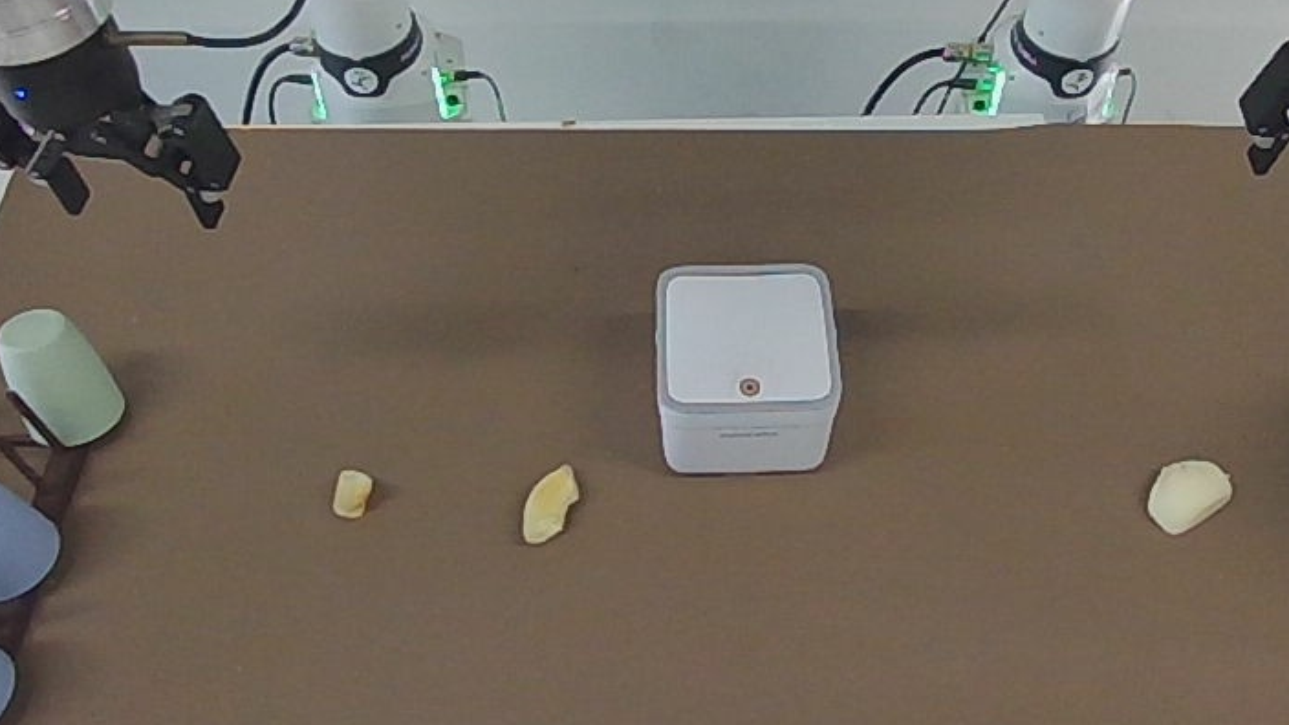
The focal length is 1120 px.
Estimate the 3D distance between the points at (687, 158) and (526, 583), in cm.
50.6
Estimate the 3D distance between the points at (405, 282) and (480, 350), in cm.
11.5
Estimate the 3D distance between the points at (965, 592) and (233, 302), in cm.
73.5
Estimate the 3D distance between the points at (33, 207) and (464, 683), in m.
0.70
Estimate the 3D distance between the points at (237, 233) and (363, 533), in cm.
38.4
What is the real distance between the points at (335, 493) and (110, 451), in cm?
21.3
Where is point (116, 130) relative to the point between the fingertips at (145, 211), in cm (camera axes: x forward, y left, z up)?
-8.2, -2.5, 3.8
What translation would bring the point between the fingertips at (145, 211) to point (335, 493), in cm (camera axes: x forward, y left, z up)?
21.1, -5.5, -21.6
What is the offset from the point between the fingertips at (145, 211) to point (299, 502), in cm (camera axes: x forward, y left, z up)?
21.6, -2.1, -22.5
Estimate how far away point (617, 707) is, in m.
0.87
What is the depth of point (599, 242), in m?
1.14
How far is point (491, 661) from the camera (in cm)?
88.8
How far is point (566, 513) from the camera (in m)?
0.95
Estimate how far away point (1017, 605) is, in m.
0.93
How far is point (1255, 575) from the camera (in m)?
0.94
